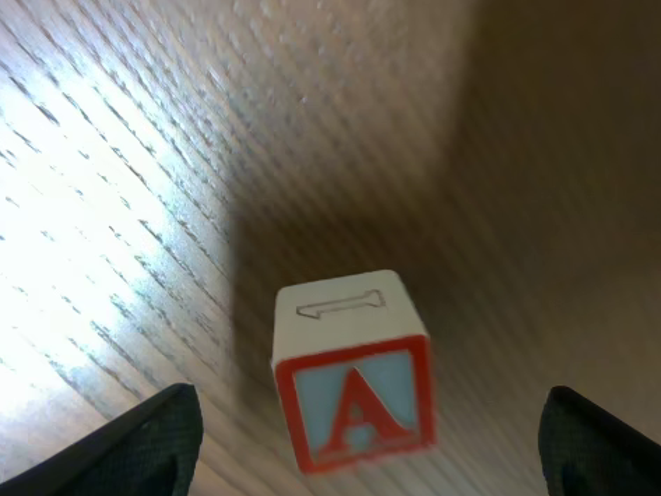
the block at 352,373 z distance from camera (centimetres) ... 9
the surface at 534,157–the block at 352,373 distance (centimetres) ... 7
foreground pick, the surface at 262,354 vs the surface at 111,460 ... surface at 111,460
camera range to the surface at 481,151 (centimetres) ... 10
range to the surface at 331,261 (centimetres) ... 11
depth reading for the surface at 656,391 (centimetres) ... 14
